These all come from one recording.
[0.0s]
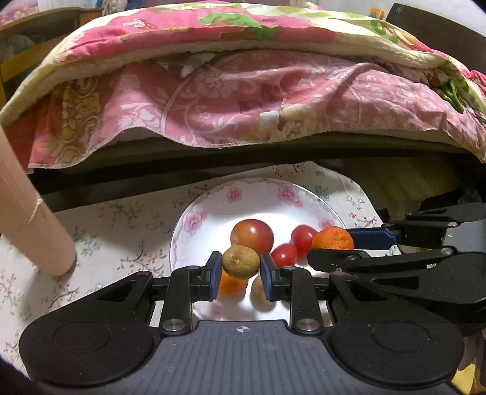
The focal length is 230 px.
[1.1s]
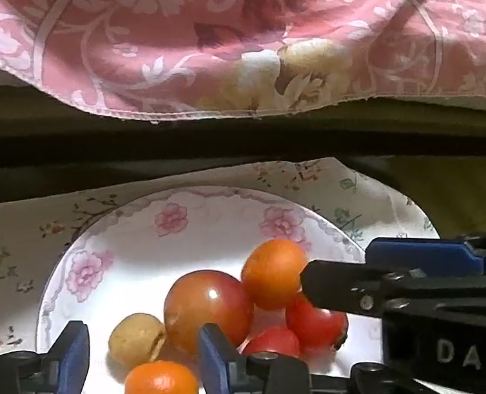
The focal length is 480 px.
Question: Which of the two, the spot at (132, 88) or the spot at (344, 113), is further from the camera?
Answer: spot at (344, 113)

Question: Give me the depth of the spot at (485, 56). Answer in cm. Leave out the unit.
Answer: 29.3

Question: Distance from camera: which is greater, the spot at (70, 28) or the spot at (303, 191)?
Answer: spot at (303, 191)

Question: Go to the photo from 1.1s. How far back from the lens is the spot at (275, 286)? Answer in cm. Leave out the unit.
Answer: 23.0

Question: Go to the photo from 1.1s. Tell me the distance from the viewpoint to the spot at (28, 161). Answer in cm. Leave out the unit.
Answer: 22.5

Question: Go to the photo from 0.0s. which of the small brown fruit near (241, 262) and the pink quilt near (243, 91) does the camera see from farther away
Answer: pink quilt

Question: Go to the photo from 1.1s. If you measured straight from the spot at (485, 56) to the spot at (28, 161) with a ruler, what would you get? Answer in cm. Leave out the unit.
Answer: 29.7

